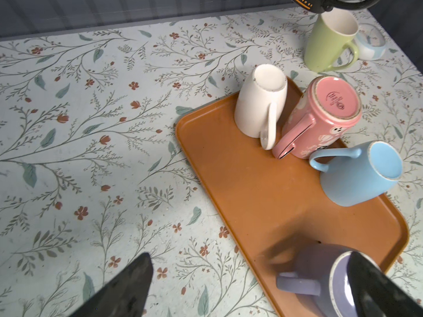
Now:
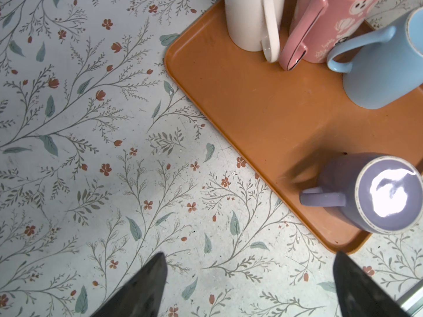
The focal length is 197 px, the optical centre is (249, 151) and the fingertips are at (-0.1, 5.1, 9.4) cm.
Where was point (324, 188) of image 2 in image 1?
[299, 274]
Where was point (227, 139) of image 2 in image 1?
[216, 206]
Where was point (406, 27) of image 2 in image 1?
[368, 152]
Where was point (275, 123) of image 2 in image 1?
[261, 201]
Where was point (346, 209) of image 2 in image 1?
[320, 300]
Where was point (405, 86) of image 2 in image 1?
[368, 193]
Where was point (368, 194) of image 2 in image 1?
[341, 286]
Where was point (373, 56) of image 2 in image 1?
[345, 165]
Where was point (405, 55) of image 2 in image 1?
[368, 171]
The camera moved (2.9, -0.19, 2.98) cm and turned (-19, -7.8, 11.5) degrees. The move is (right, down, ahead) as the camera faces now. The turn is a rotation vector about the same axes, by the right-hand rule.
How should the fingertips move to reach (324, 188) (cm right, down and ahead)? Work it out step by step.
In image 1: (299, 274)
Lens distortion: small
With the camera's turn undone = (299, 274) rotated by (19, 7.8, -11.5) degrees = (336, 187)
Disparity in x = 336 - 324 = 12 px
Pixels from centre = 336 - 249 = 87 px
Depth = (focal length * move right - pixels from centre * move ahead) / disparity = (197 * 2.9 - 87 * 2.98) / 12 = (571.3 - 259.26) / 12 = 312.04 / 12 = 26.0 cm
Right of the camera ≈ 9.9 cm
Down from the camera ≈ 4.6 cm
Offset = (right, down, depth) - fingertips = (9.9, 4.6, 26.0) - (-0.1, 5.1, 9.4) = (10.0, -0.5, 16.6) cm
Would the fingertips close on that exact spot? no
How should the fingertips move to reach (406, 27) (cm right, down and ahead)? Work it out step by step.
In image 1: (368, 152)
Lens distortion: small, but non-square pixels can throw off triangulation
Estimated depth ≈ 19.7 cm
Right of the camera ≈ 15.8 cm
Down from the camera ≈ -11.6 cm
Offset = (right, down, depth) - fingertips = (15.8, -11.6, 19.7) - (-0.1, 5.1, 9.4) = (15.9, -16.7, 10.3) cm
Would the fingertips close on that exact spot? no
